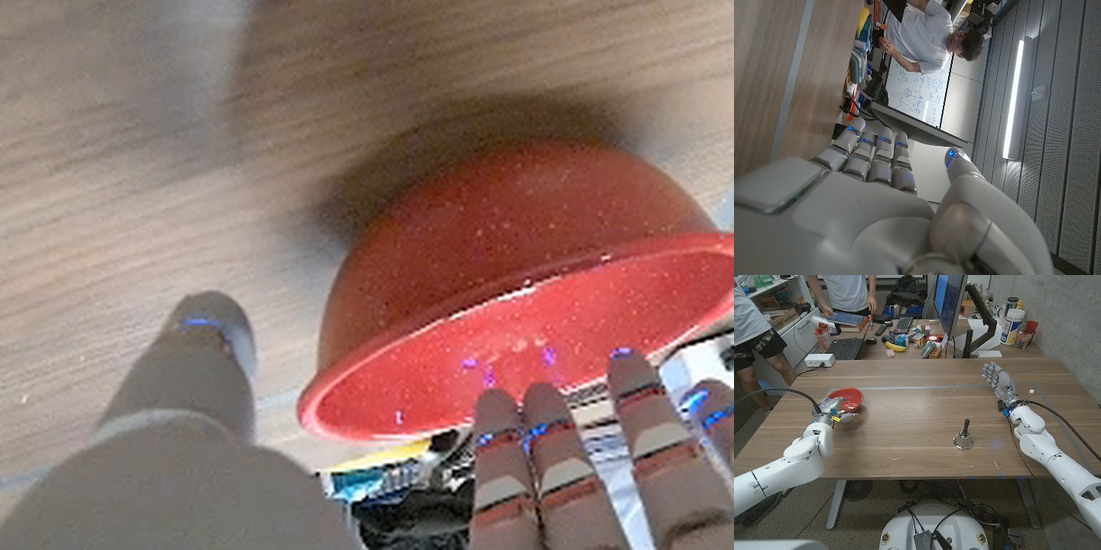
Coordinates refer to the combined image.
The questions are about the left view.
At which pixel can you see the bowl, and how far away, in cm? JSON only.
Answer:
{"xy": [519, 272], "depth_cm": 14.8}

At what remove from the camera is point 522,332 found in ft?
0.935

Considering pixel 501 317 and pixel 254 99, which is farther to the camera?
pixel 501 317

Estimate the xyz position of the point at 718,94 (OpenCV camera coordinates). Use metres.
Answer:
(0.112, -0.053, 0.202)

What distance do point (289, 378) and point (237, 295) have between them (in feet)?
0.352

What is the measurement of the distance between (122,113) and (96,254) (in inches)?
2.31

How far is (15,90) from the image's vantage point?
147mm

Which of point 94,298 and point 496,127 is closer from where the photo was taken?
point 496,127

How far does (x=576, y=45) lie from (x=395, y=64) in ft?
0.155

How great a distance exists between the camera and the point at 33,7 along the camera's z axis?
0.132m

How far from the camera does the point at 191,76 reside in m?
0.153

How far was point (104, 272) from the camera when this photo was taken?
21.3 centimetres

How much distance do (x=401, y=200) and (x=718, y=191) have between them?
159 millimetres

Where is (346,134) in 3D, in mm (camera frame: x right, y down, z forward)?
(-4, -32, 180)

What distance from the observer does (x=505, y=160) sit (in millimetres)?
180

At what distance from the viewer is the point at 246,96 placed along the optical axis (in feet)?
0.529

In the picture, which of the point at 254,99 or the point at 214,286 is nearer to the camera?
the point at 254,99

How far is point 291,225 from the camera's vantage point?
0.698 feet
